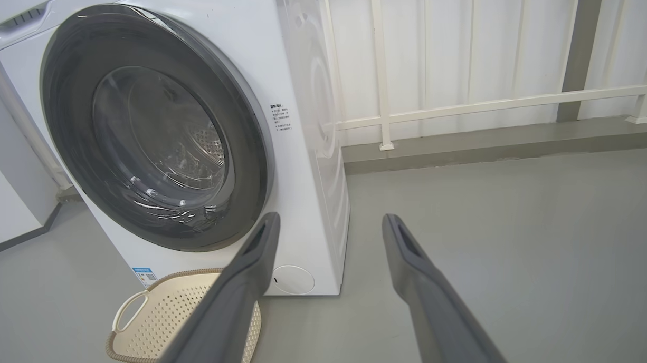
Pixel (232,200) or pixel (391,159), farther from camera?
Pixel (391,159).
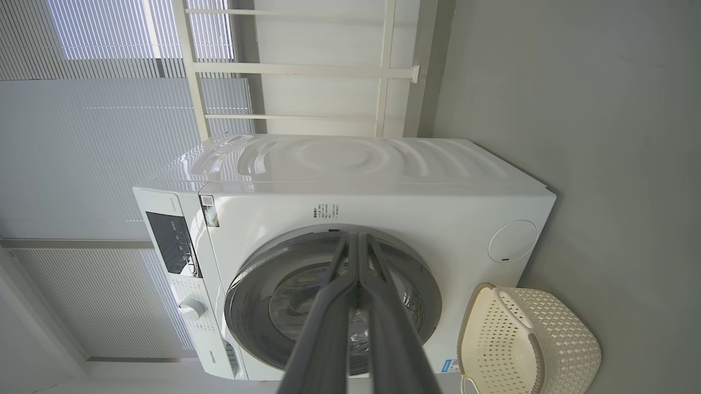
Pixel (593,134) or pixel (62,161), farther from camera?
Pixel (62,161).
